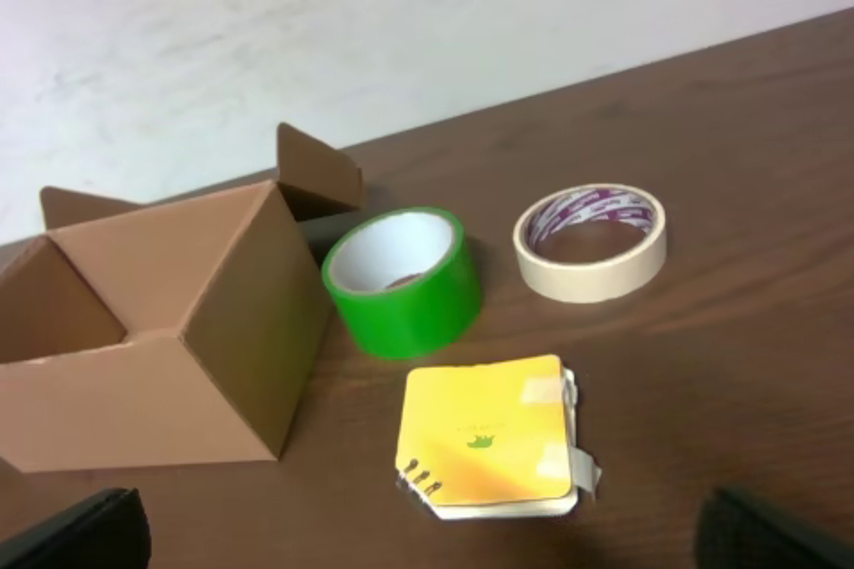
If this photo were cut into a left photo and a right photo, which one, right or left, would the box at (123, 357) mostly fit into?

left

Does dragging the box at (123, 357) rightward take it away from the middle of the image?

no

